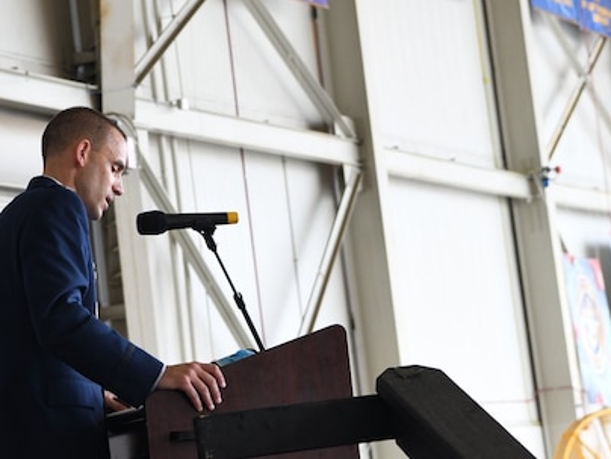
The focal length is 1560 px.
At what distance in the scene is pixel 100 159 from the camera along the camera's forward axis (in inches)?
126

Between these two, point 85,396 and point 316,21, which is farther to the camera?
point 316,21

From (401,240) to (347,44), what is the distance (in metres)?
1.94

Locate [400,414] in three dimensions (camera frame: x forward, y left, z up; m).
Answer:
(2.27, -0.14, -0.27)

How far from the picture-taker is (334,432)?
91.7 inches

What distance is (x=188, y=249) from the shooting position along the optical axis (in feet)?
39.5

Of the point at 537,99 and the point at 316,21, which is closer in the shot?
the point at 316,21

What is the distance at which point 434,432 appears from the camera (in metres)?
2.17

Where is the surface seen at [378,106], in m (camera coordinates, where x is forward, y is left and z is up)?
(14.34, -0.67, 1.12)

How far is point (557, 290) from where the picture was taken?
16.5m

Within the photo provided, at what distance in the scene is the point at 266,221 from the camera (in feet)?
43.5

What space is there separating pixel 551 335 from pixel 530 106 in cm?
245

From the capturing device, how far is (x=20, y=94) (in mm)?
10358

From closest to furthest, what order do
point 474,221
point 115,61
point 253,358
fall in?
point 253,358, point 115,61, point 474,221

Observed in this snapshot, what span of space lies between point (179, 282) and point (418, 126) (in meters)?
4.36

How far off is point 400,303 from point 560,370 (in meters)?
3.18

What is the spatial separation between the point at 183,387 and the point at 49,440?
35cm

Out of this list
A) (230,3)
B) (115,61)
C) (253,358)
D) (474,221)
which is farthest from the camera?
(474,221)

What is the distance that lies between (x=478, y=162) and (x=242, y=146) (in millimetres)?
4558

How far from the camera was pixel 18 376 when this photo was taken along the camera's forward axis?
9.67ft

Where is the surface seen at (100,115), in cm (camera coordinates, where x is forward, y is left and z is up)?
(328, 43, 24)

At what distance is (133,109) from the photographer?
11284 mm

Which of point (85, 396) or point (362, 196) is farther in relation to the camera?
point (362, 196)
